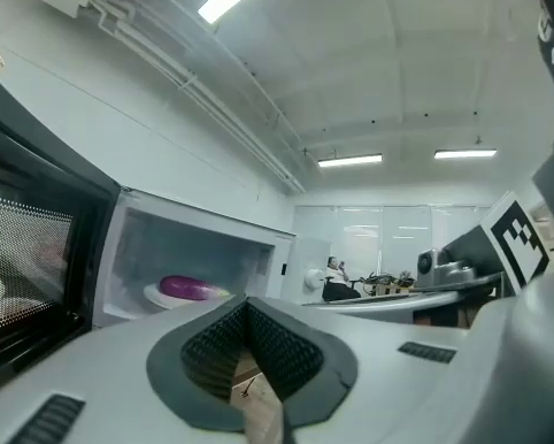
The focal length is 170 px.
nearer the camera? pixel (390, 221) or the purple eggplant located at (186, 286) The purple eggplant located at (186, 286)
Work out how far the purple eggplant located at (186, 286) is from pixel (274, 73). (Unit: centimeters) About 324.2 cm
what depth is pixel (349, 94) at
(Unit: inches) About 98.8 in
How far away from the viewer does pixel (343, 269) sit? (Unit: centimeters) About 360.7 cm
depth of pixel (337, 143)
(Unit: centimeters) About 350.3 cm
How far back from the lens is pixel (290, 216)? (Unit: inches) About 183.5 in
